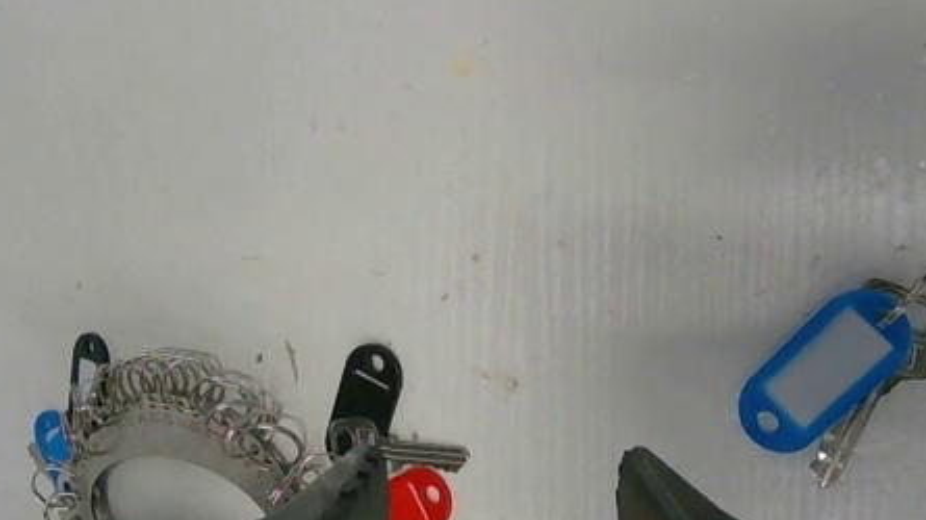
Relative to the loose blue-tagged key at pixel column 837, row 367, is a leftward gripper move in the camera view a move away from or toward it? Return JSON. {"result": "away from"}
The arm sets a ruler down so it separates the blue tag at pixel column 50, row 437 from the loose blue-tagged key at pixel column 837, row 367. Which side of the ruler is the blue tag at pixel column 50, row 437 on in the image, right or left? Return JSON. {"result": "left"}
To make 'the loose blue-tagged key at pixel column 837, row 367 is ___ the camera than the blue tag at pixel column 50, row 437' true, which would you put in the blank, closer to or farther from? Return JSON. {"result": "closer to"}
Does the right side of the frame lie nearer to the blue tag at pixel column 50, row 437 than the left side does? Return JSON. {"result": "no"}
